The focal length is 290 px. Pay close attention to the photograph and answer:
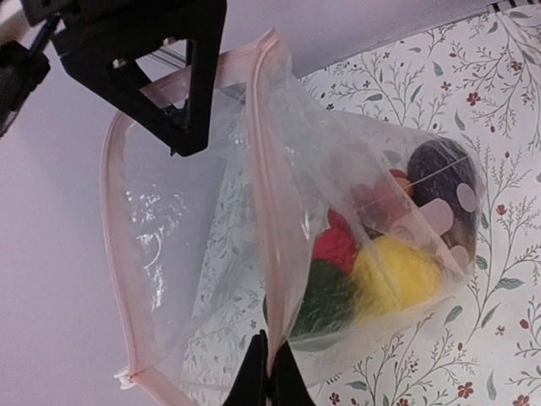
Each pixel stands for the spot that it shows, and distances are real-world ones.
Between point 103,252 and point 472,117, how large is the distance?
2.220ft

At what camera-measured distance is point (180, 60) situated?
642 millimetres

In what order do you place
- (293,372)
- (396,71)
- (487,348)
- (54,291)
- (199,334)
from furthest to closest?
(199,334), (54,291), (396,71), (487,348), (293,372)

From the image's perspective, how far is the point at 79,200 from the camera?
0.505 metres

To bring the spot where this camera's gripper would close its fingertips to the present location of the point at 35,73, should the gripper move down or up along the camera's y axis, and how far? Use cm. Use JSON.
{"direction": "up", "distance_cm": 11.7}

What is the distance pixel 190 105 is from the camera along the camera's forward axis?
11.7cm

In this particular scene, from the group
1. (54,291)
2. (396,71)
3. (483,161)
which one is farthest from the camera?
(54,291)

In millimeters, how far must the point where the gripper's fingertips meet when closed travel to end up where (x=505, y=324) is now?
256

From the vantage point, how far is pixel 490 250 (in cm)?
22.8

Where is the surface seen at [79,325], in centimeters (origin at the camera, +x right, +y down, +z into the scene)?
(-39.9, 26.6, 48.0)

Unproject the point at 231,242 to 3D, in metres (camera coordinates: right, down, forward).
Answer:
(-0.077, 0.091, 0.600)

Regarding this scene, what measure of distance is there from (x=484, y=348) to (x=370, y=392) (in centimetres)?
14.3

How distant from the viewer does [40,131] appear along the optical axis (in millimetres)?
454

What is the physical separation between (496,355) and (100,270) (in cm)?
66.4

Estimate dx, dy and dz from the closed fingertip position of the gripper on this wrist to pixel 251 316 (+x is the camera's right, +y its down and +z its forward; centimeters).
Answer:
(-2.9, 15.6, 38.8)

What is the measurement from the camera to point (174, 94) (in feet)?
0.407

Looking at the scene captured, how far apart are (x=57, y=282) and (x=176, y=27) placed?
1.946 ft

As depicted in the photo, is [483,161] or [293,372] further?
[483,161]

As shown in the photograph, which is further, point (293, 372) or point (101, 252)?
point (101, 252)

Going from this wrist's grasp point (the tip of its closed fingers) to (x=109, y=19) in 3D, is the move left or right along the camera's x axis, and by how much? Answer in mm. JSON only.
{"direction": "left", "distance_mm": 51}

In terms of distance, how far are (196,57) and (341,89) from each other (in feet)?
1.382

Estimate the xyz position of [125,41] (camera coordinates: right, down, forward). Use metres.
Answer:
(-0.050, -0.055, 0.082)

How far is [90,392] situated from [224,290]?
1.362 feet

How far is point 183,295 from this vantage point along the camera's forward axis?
24.78 inches

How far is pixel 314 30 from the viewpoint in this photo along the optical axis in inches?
19.21

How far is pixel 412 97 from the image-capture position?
0.350 metres

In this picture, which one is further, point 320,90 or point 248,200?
point 248,200
